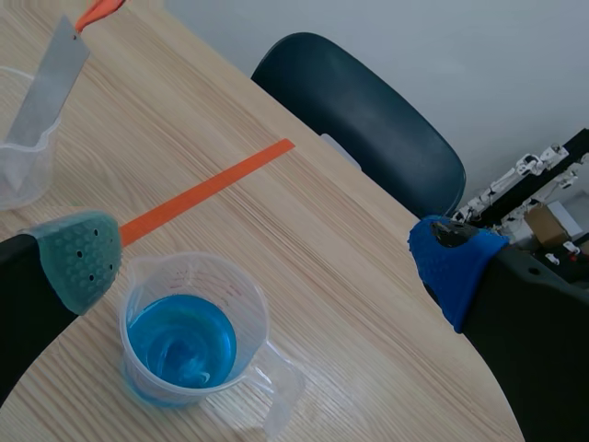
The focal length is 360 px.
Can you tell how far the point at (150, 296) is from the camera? about 258 millimeters
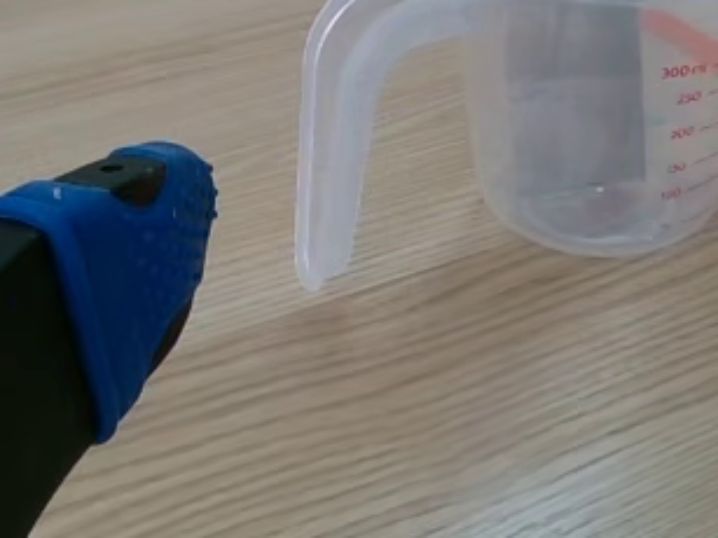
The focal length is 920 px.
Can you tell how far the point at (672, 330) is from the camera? about 237 millimeters
